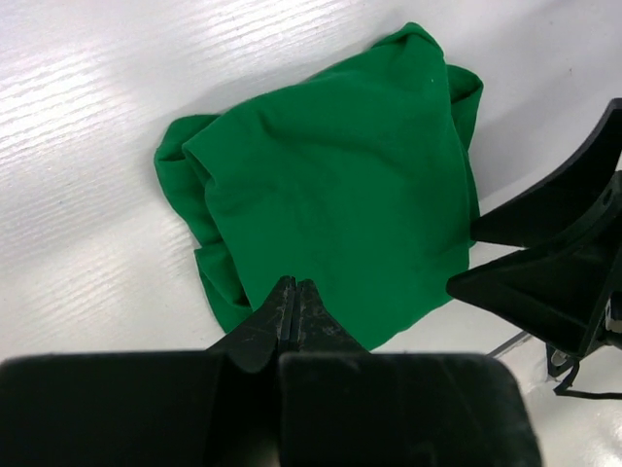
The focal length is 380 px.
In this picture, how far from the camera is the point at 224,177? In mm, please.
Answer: Approximately 188 mm.
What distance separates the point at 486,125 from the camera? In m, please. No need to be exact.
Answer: Maybe 0.28 m.
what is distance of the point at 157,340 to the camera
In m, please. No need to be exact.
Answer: 0.25 m or so.
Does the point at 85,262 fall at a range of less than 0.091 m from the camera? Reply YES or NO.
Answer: NO.
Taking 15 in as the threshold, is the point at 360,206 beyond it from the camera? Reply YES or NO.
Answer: NO.
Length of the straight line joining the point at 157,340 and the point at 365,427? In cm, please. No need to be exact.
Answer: Looks like 25 cm.
